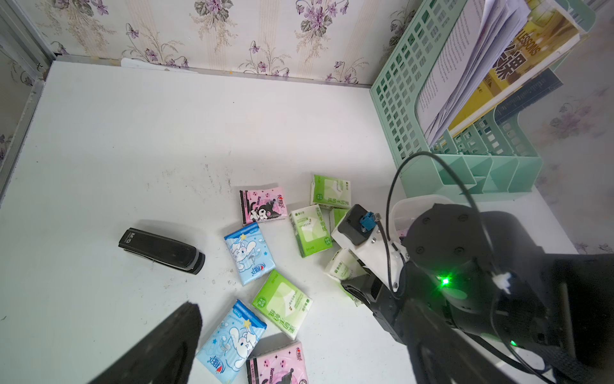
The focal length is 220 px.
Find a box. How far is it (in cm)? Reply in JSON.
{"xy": [280, 300], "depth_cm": 30.6}
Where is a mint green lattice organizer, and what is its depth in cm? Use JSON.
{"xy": [476, 148], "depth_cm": 48.4}
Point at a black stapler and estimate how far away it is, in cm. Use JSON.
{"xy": [167, 251], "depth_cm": 28.5}
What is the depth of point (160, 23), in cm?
42.5
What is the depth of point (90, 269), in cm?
29.0
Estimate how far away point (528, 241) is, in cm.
15.0
